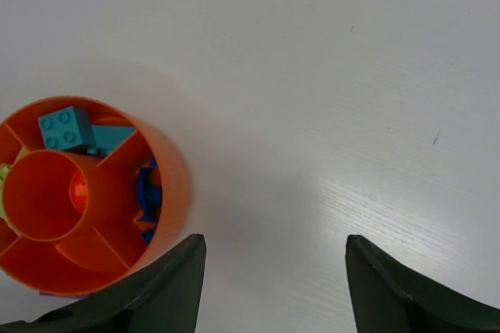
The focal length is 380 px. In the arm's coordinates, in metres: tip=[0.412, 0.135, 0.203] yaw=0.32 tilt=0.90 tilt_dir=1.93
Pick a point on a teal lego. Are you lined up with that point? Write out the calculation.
Teal lego: pixel (66, 129)
Going straight down, the gripper lands at: (289, 219)
Error right in the picture ≈ -0.169 m
Error up in the picture ≈ 0.074 m
Picture right, in the arm's axes = (cos(yaw), sin(yaw)) = (cos(0.32), sin(0.32)) = (0.949, 0.315)
Picture up, in the arm's axes = (-sin(yaw), cos(yaw)) = (-0.315, 0.949)
Move = error right × picture right + error up × picture up = -0.169 × (0.949, 0.315) + 0.074 × (-0.315, 0.949) = (-0.184, 0.017) m
Goal = tip + move = (0.412, 0.135) + (-0.184, 0.017) = (0.228, 0.152) m
Distance to move = √((-0.184)² + 0.017²) = 0.185 m
Lined up (within 0.02 m)? 0.185 ≥ 0.02, so no
